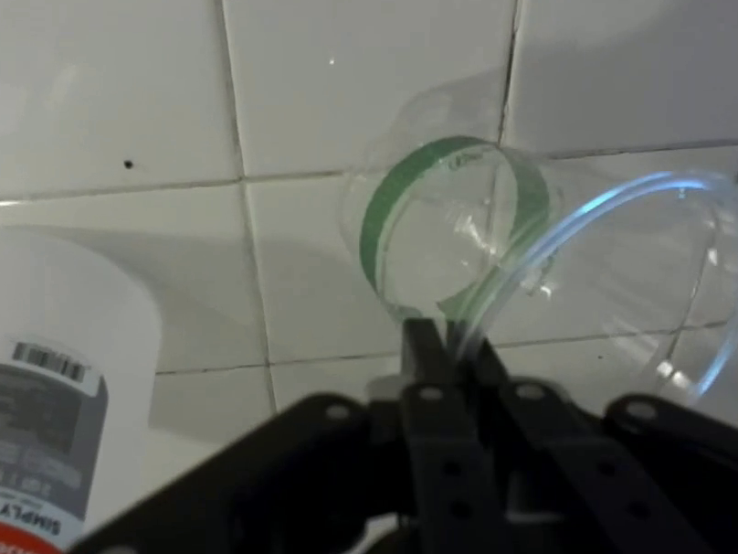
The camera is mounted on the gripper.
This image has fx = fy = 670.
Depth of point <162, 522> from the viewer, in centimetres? approximately 9.0 cm
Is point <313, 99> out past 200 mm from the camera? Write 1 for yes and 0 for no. 1
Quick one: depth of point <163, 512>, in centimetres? approximately 9.2 cm
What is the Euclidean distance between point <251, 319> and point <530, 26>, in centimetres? approximately 18.3 cm
